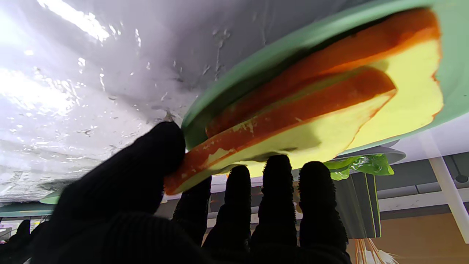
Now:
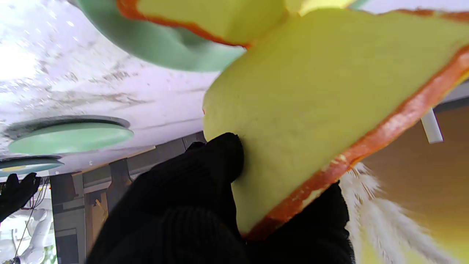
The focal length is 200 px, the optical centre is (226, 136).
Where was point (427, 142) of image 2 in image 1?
[462, 242]
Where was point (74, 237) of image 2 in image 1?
out of view
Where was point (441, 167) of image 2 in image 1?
out of view
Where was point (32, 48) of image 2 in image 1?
[111, 139]
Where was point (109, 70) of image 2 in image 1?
hidden
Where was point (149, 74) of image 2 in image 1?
hidden
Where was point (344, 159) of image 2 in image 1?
moved
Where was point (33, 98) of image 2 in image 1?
[86, 166]
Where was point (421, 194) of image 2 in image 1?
out of view
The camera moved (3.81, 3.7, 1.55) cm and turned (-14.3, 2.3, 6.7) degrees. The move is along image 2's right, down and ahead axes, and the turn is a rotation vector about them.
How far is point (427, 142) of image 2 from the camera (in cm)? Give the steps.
Same point in image 1: (462, 242)
Lens distortion: too large to triangulate
Depth: about 41.5 cm
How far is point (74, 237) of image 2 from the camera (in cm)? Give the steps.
Same point in image 1: out of view, so can't triangulate
Depth: about 92.6 cm
